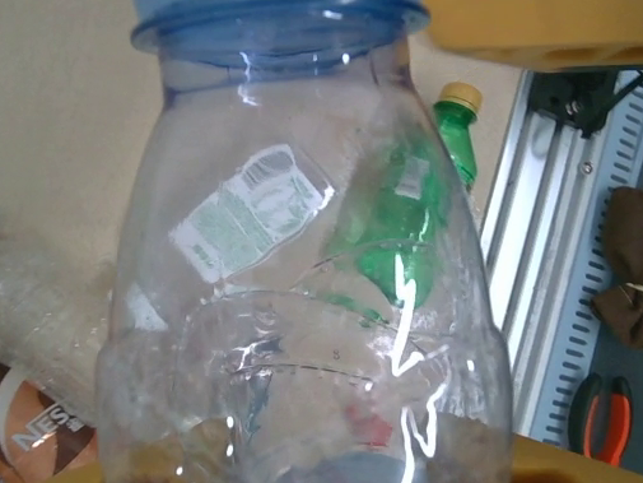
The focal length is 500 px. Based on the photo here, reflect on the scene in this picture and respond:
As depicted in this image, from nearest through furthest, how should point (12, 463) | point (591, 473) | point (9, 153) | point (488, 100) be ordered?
point (591, 473) < point (12, 463) < point (9, 153) < point (488, 100)

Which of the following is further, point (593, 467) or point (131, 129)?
point (131, 129)

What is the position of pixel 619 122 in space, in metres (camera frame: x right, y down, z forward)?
(0.258, -0.102, 0.426)

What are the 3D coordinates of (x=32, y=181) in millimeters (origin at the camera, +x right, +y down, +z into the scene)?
(-191, -40, 329)

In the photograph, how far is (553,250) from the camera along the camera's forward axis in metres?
0.410

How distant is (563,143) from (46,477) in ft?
1.439

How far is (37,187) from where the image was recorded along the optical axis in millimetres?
330

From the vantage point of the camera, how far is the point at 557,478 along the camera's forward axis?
68 mm

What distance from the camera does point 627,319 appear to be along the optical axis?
0.396m

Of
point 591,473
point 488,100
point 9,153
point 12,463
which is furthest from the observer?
point 488,100

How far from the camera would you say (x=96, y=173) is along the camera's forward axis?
1.107ft

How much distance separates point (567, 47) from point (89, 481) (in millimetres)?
101

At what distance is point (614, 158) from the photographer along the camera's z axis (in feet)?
1.391

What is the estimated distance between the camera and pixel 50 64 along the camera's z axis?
1.093 feet

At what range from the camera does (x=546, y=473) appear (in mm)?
69

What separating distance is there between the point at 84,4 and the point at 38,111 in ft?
0.260

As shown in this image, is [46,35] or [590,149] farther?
[590,149]

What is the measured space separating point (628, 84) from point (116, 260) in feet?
1.415

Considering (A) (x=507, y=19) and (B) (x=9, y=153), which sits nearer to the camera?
(A) (x=507, y=19)

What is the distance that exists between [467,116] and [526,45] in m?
0.278

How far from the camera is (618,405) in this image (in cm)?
40.5

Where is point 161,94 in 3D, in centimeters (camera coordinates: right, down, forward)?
(-11.1, -10.2, 34.7)

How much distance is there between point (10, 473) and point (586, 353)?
42.5 cm
